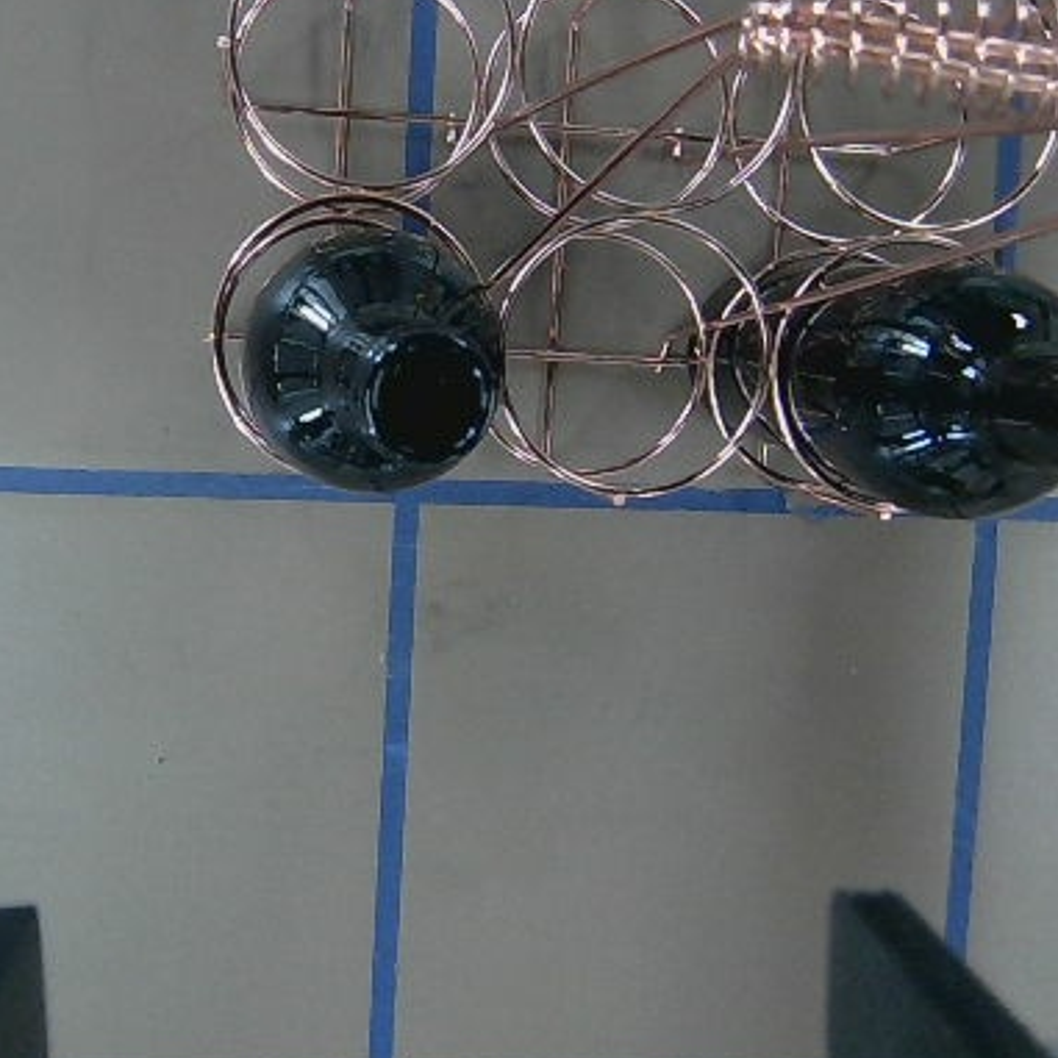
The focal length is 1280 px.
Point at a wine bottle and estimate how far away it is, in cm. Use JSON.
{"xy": [340, 312], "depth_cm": 32.5}
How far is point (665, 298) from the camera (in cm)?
50.1
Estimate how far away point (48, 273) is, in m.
0.487
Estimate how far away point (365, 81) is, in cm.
49.1
